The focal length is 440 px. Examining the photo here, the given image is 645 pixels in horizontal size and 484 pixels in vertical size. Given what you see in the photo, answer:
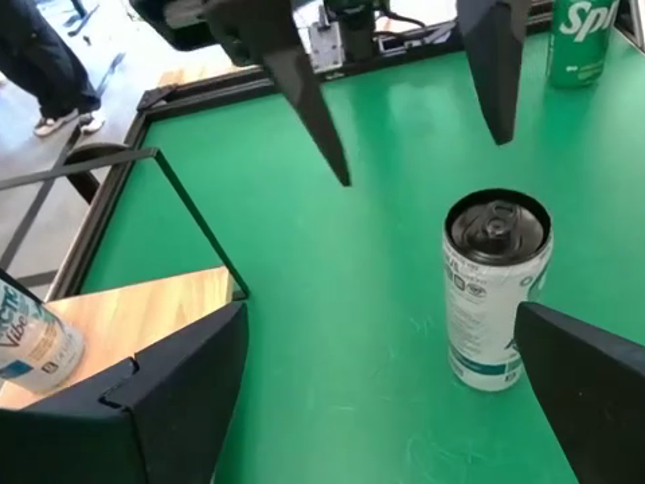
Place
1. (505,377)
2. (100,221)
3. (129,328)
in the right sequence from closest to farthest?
1. (505,377)
2. (129,328)
3. (100,221)

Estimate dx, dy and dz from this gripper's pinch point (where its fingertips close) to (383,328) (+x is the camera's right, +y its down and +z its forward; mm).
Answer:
(39, 57, 275)

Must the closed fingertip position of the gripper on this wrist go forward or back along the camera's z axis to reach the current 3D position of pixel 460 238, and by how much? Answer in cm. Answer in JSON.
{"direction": "forward", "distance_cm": 11.7}

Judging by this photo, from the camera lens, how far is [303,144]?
610 millimetres

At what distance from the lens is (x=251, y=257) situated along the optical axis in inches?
19.10

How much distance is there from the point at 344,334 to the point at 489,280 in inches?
7.73

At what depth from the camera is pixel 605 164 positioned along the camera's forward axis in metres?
0.447

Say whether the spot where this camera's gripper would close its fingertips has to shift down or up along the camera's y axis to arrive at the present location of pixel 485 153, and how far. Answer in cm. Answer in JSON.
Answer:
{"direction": "up", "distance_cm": 12.4}

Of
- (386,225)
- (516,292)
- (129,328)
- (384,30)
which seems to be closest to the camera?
(516,292)

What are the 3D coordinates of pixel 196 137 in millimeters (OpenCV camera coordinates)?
(-197, -164, 696)

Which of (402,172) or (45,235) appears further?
(45,235)

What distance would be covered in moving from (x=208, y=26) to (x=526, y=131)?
45.1 centimetres

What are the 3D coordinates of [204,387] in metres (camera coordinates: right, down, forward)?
(-0.022, 0.027, 0.081)

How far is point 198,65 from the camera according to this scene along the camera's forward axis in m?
0.865

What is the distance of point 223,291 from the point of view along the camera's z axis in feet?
1.306

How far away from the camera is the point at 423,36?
0.686 meters

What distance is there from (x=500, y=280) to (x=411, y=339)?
6.64 inches

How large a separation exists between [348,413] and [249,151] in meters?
0.412

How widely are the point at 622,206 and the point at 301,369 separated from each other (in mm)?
343

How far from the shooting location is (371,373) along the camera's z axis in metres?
0.359

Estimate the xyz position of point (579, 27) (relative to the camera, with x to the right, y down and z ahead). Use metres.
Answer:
(0.295, -0.246, 0.483)

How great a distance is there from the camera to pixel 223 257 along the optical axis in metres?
0.399

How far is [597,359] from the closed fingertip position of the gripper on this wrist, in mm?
48

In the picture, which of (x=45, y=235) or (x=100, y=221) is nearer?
(x=100, y=221)

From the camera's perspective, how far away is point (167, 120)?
0.762 metres

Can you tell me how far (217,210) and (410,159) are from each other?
0.250m
